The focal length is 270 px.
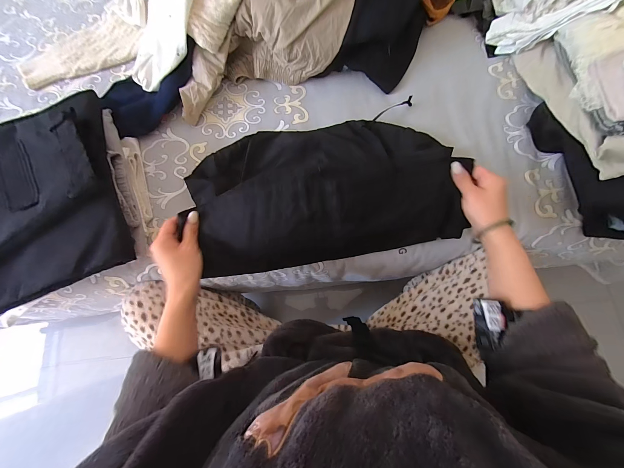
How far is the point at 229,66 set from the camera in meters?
0.629

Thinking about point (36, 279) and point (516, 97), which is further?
point (516, 97)

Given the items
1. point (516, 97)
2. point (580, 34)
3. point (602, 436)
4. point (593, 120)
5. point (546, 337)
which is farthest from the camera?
point (516, 97)

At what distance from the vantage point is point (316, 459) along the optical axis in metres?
0.190

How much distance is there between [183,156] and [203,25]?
0.846 feet

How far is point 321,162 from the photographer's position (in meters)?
0.526

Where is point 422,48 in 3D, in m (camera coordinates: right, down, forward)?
(0.268, -0.450, 0.646)

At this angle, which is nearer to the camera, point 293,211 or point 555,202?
point 293,211

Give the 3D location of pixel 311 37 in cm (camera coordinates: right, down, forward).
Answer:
(-0.2, -39.4, 53.4)

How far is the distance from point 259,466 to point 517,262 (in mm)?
380

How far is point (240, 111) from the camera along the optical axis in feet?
2.018

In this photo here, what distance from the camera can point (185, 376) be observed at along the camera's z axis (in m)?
0.335

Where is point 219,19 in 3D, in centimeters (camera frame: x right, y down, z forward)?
(-18.3, -42.3, 52.7)

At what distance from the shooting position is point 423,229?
46.1 cm

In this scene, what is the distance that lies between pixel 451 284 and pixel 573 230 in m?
0.256

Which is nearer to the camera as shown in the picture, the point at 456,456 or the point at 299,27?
the point at 456,456

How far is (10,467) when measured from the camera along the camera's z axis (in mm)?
990

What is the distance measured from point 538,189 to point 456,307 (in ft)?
0.958

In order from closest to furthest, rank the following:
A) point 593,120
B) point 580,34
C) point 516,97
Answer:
point 593,120
point 580,34
point 516,97

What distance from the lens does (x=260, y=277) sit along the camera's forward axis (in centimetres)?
54.9

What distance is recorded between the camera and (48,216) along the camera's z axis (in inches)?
17.28

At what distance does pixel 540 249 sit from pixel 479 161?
218mm

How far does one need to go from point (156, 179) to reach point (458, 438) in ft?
2.073
